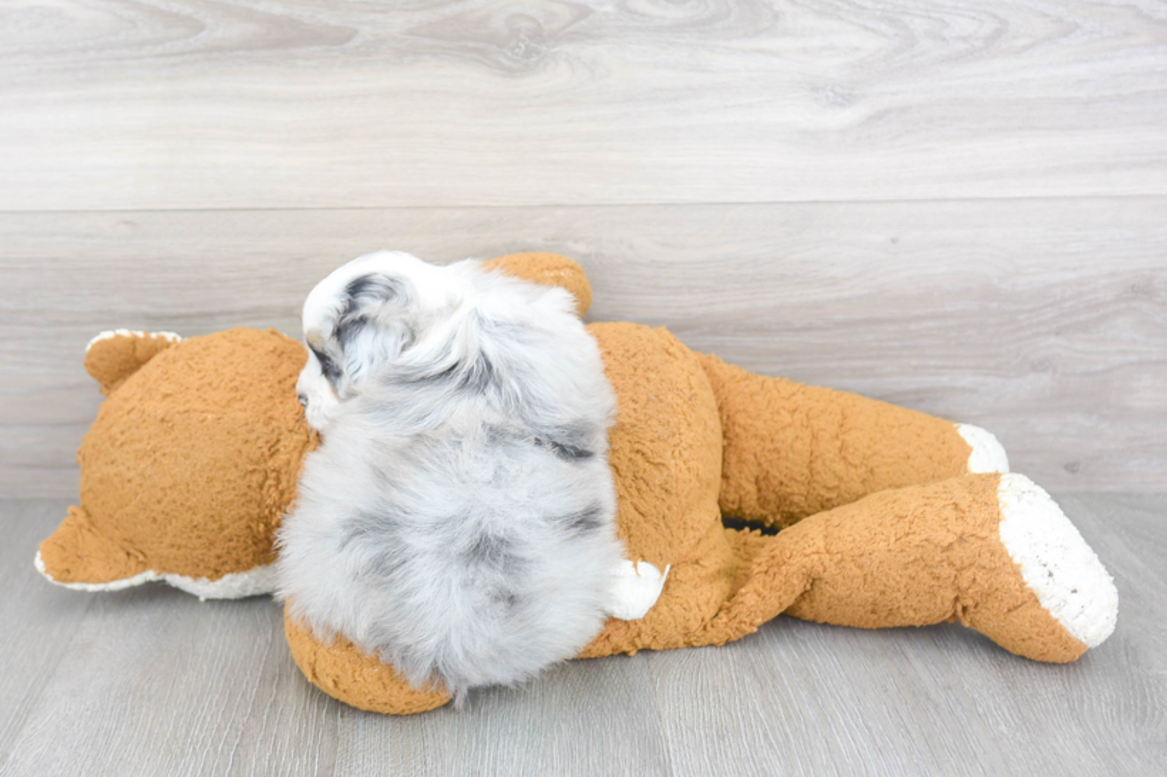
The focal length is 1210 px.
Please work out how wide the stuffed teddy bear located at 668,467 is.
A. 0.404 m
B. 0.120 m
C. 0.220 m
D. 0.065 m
C. 0.220 m
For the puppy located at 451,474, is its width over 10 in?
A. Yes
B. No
B. No
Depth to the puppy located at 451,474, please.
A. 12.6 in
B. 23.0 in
B. 23.0 in
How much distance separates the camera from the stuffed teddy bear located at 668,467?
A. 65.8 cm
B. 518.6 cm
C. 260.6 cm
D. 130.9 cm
A. 65.8 cm
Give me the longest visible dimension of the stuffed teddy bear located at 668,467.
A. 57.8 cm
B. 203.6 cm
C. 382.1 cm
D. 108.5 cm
A. 57.8 cm
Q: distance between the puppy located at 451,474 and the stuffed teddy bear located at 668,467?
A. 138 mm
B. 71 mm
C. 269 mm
A. 138 mm
